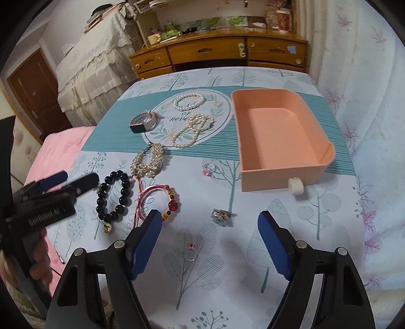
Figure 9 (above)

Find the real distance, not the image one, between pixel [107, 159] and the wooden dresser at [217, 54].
84.6 cm
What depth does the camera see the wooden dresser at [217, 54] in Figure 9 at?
71.7 cm
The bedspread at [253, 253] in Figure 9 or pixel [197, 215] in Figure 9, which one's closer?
the bedspread at [253, 253] in Figure 9
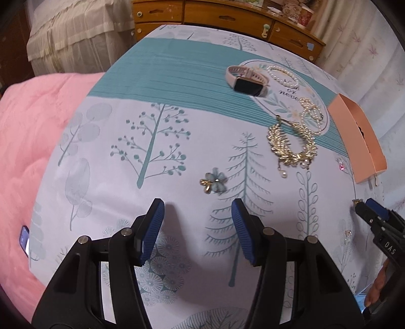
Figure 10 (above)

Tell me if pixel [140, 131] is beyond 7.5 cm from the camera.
yes
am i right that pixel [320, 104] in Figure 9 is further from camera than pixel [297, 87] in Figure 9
no
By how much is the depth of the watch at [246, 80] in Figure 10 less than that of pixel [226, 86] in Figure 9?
16.3 cm
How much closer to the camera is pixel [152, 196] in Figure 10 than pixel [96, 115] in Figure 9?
110.7 cm
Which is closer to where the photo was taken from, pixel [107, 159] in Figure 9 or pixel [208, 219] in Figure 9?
pixel [208, 219] in Figure 9
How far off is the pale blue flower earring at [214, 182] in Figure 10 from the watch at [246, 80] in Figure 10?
14.6 cm
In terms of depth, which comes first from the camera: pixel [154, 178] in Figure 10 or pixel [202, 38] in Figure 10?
pixel [154, 178] in Figure 10
